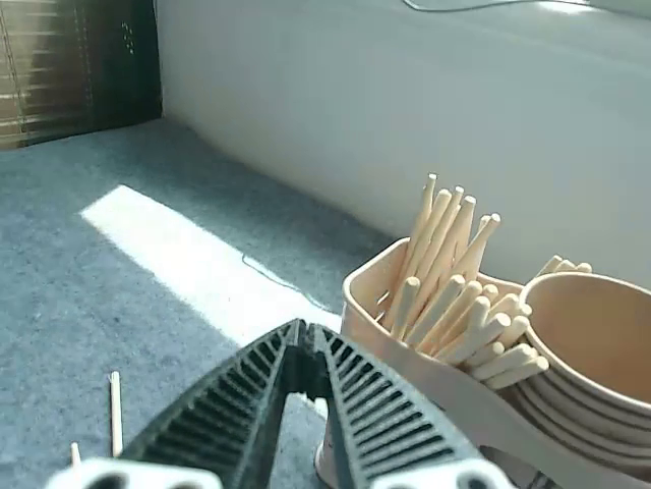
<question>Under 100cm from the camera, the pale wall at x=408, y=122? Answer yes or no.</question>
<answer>yes</answer>
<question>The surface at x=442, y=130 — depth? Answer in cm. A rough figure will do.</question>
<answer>I'd say 46cm.</answer>
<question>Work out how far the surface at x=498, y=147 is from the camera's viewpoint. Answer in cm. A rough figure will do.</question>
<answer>That's 43cm.</answer>
